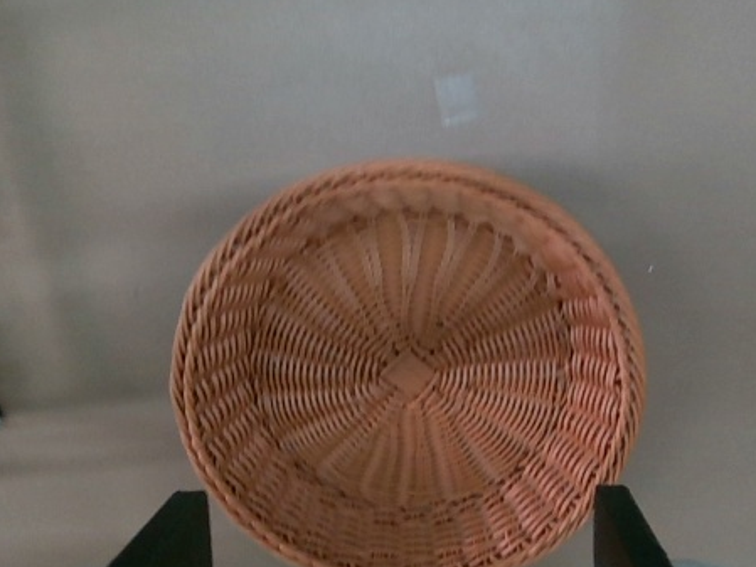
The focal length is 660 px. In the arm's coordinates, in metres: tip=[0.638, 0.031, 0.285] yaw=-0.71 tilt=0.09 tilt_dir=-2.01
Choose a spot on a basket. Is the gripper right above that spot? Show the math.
Basket: at (406, 370)
Spot straight below the gripper: (414, 232)
Error right in the image ~ -0.008 m
Error up in the image ~ -0.097 m
Image right, in the arm's axes = (cos(yaw), sin(yaw)) = (cos(-0.71), sin(-0.71)) = (0.758, -0.652)
Image up, in the arm's axes = (-sin(yaw), cos(yaw)) = (0.652, 0.758)
Move = error right * image right + error up * image up = -0.008 * (0.758, -0.652) + (-0.097) * (0.652, 0.758) = (-0.069, -0.068) m
New position = tip + move = (0.638, 0.031) + (-0.069, -0.068) = (0.569, -0.037) m
Distance to move = sqrt((-0.069)**2 + (-0.068)**2) = 0.097 m
Lined up (within 0.02 m)? 0.097 >= 0.02, so no
